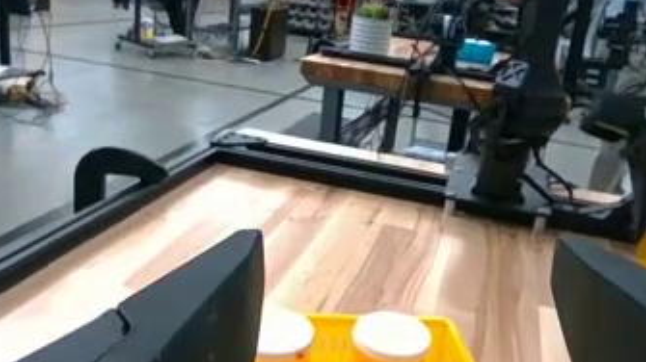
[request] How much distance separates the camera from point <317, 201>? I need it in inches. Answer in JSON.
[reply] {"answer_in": 30.2}
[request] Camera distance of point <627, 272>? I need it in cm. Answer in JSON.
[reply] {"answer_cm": 8.7}
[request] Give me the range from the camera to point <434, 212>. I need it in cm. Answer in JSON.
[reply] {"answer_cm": 76.6}
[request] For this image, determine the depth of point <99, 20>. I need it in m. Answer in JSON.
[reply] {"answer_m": 5.348}
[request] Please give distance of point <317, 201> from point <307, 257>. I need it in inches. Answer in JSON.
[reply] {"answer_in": 6.1}
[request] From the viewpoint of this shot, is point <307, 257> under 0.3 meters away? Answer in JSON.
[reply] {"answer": false}
